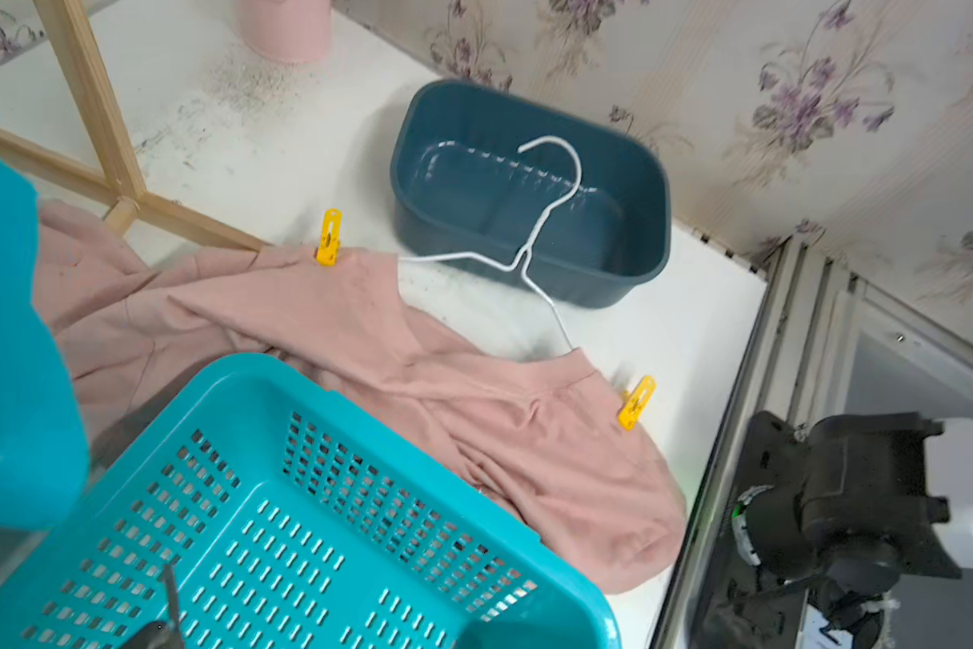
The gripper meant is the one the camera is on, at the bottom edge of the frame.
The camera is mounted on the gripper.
side shift to align with the dusty pink cloth t-shirt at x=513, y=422:
2.0 in right
tool tip to the basket at x=401, y=645 along axis:
6.5 in
the basket at x=401, y=645 left or right of hand:
left
the yellow clothespin at x=641, y=395 lateral side vs the fingertips:
right
jaw tips to the yellow clothespin at x=641, y=395 forward along the gripper's pointing direction:
12.2 in
